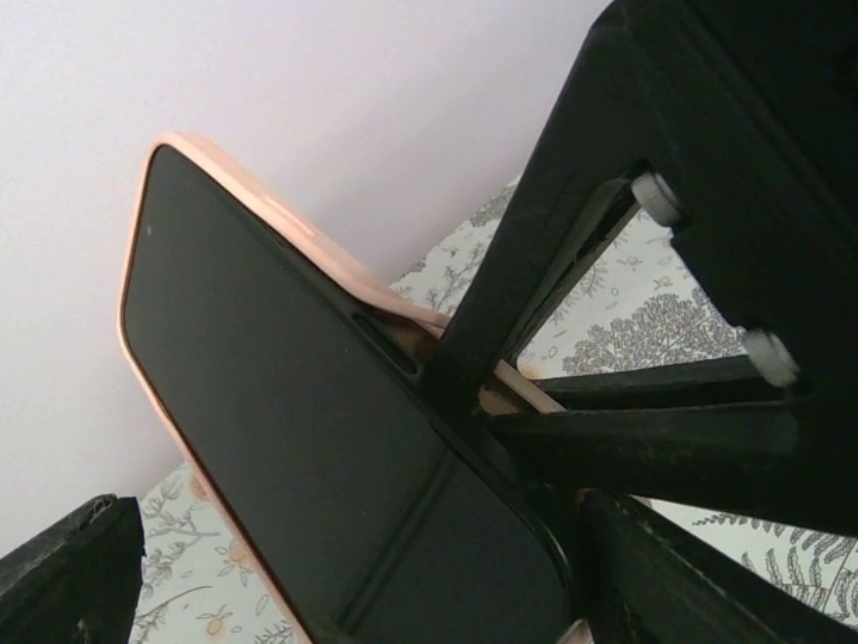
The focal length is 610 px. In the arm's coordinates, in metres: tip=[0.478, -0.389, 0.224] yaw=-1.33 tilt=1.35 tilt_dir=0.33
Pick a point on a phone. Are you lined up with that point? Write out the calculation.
Phone: at (410, 552)
Spot straight below the gripper: (411, 601)
Error right in the image: about 0.002 m
Error up in the image: about 0.007 m
Image right, in the arm's axes = (cos(yaw), sin(yaw)) = (cos(-1.33), sin(-1.33)) = (0.238, -0.971)
Image up, in the arm's axes = (-sin(yaw), cos(yaw)) = (0.971, 0.238)
Move = error right * image right + error up * image up = 0.002 * (0.238, -0.971) + 0.007 * (0.971, 0.238) = (0.007, 0.000) m
New position = tip + move = (0.478, -0.389) + (0.007, 0.000) = (0.485, -0.389) m
Length of the move = sqrt(0.007^2 + 0.000^2) = 0.007 m
Lined up (within 0.02 m)? 0.007 < 0.02, so yes
